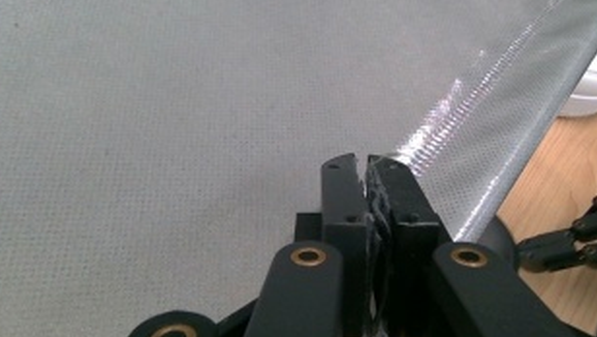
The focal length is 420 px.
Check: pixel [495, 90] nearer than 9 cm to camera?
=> no
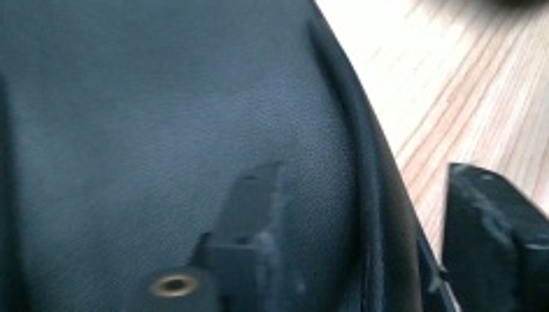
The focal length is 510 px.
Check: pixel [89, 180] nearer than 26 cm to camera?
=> yes
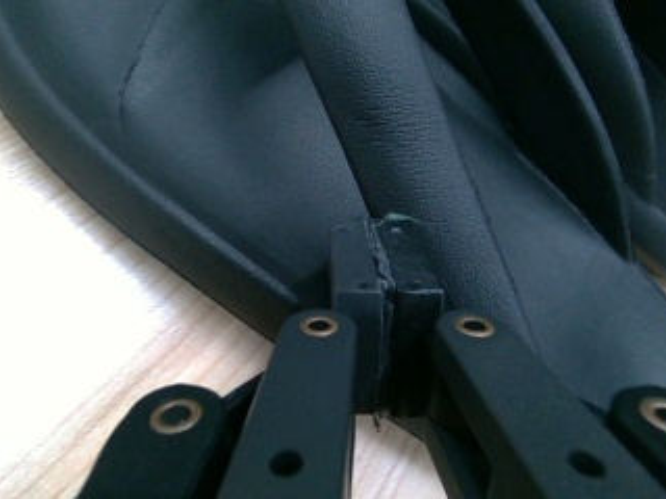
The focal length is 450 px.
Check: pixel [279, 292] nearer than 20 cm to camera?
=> yes
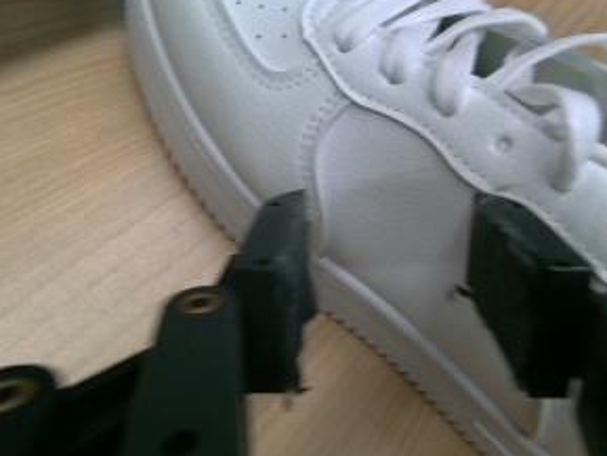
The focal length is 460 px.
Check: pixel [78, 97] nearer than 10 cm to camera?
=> no
